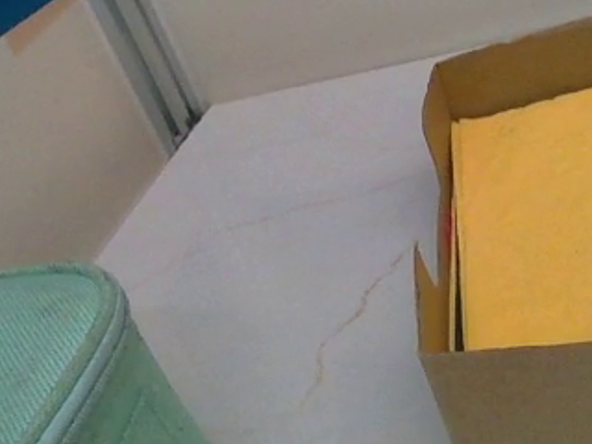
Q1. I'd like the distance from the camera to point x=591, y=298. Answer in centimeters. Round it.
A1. about 26 centimeters

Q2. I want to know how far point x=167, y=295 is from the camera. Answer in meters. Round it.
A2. about 0.39 meters

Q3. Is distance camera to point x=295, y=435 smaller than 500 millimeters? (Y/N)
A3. Y

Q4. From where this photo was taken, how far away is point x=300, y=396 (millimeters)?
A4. about 296 millimeters

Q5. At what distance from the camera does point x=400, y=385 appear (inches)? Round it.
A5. about 11 inches

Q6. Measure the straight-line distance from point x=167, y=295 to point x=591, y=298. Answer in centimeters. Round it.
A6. about 22 centimeters

